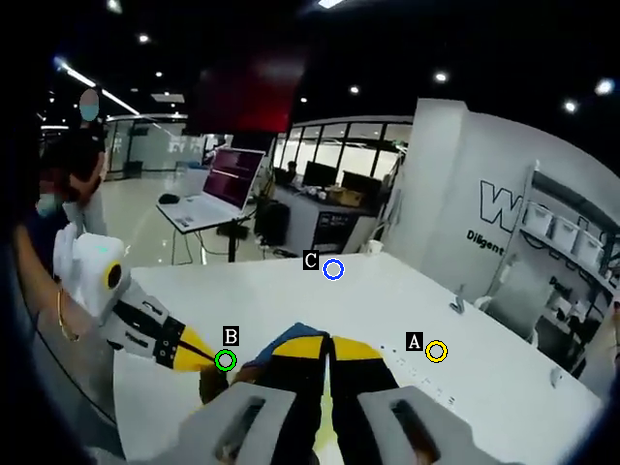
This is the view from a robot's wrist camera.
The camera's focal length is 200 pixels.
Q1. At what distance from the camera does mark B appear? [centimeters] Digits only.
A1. 28.3

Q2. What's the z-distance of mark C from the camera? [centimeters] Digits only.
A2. 70.3

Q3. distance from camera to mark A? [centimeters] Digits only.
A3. 41.8

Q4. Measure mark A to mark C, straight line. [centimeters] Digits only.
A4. 42.8

